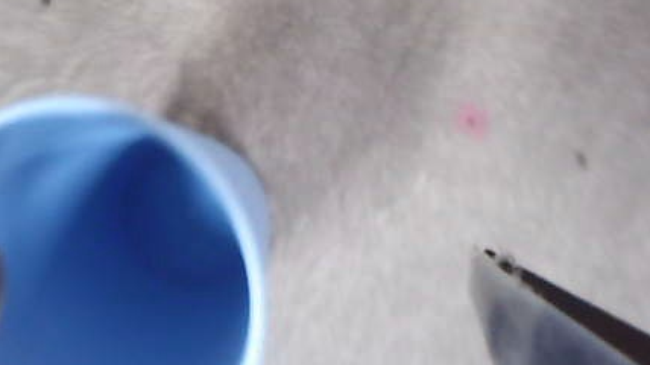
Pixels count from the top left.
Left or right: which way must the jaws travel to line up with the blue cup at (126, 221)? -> For the blue cup at (126, 221), it's left.
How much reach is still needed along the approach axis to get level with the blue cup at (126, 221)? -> Approx. 4.7 in.
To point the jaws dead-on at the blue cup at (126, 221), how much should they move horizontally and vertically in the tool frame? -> Move 1.8 in to the left and 2.0 in down.
